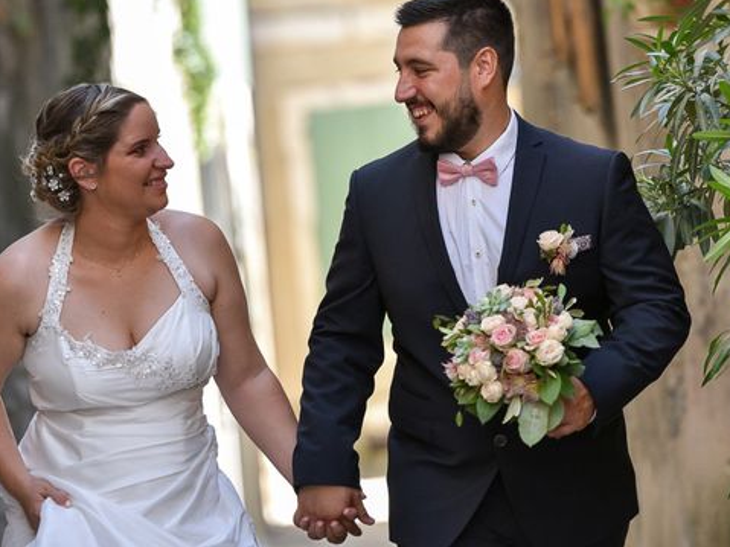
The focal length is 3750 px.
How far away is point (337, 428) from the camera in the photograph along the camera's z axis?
8.55 metres

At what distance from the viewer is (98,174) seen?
9110 millimetres

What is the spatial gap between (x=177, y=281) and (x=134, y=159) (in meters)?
0.42

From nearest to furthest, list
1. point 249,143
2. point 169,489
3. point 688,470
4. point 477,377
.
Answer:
point 477,377 < point 169,489 < point 688,470 < point 249,143

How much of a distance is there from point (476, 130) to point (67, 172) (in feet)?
4.07

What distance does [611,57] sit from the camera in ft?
43.8

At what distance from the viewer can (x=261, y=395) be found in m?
9.51

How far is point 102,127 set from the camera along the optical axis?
904 cm

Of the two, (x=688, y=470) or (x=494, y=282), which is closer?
(x=494, y=282)

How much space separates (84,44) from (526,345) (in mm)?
12782

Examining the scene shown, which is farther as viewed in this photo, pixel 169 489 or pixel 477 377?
pixel 169 489

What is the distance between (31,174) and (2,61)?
885cm

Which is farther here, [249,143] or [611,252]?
[249,143]

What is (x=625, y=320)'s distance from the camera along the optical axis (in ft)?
26.3

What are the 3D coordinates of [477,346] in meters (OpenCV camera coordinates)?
(0.23, 0.15, 7.62)

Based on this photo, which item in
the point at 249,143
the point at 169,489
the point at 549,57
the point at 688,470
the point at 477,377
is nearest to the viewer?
the point at 477,377

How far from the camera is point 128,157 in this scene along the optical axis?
904 centimetres

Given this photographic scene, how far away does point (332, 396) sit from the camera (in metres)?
8.61

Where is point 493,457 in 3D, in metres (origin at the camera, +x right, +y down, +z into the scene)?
(0.29, 0.41, 8.36)

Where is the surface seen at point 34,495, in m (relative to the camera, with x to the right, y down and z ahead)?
(-0.78, 0.53, 8.88)

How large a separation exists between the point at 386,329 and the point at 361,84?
3223 mm

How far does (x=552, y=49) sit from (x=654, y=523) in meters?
2.64

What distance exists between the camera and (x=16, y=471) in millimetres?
8927
